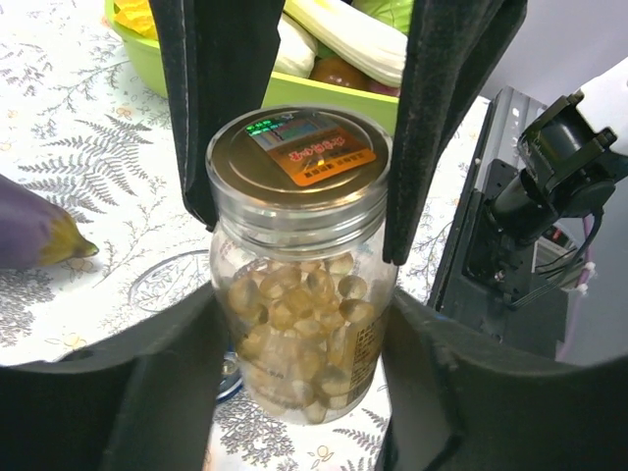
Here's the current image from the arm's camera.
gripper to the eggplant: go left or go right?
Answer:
Left.
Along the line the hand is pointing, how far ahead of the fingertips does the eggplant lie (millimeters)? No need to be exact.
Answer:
83mm.
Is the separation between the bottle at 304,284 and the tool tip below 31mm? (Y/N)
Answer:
N.
